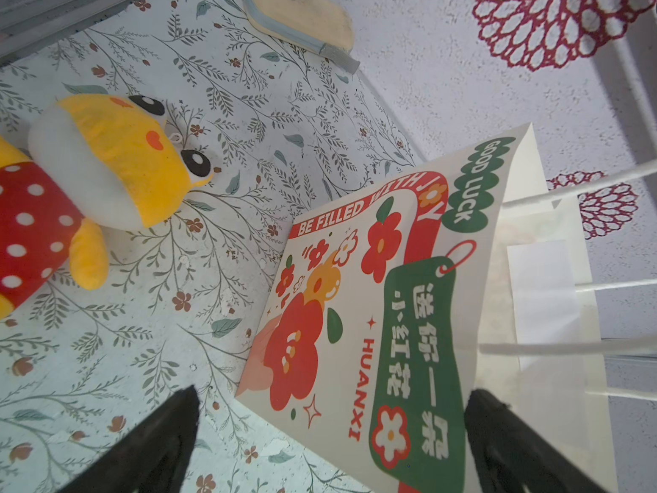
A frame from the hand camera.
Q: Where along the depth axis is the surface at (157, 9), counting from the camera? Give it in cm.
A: The depth is 33.5 centimetres.
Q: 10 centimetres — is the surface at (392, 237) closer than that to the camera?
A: Nope.
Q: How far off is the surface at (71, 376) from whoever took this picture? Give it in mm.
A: I'd say 236 millimetres.
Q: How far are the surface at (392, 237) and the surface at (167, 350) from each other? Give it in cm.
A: Around 23.3 centimetres.
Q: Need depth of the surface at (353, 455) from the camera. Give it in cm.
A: Maybe 15.5 centimetres.
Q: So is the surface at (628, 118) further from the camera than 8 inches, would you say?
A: Yep.
